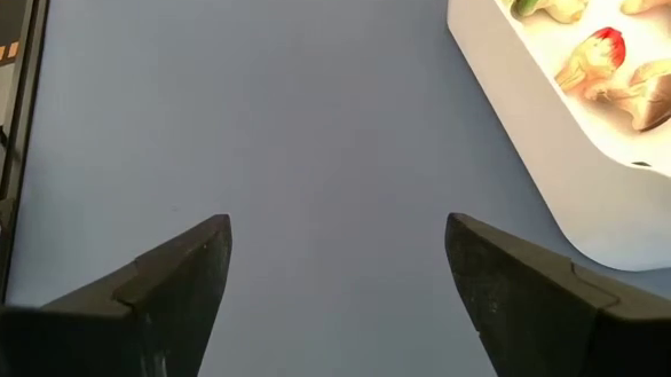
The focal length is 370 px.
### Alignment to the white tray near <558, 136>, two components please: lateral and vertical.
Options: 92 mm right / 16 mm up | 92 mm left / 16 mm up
92 mm right / 16 mm up

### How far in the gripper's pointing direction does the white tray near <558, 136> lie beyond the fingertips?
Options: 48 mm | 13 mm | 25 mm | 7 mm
48 mm

